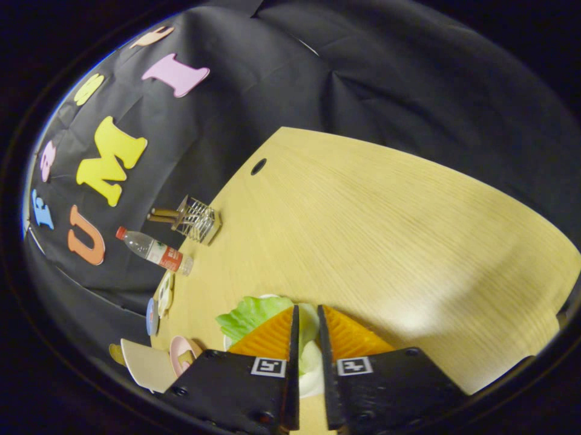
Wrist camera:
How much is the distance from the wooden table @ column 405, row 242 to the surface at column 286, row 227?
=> 15.6 cm
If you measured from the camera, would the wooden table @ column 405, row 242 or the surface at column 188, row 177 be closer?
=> The wooden table @ column 405, row 242
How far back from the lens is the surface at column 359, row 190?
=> 20.1 cm
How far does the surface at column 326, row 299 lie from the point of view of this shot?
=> 15.9 cm
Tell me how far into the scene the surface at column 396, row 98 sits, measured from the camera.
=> 48.0 cm
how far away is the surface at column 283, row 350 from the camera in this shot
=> 7.6 cm
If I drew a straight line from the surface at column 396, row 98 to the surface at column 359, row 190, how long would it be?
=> 60.0 cm
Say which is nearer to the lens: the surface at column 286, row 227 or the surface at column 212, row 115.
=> The surface at column 286, row 227
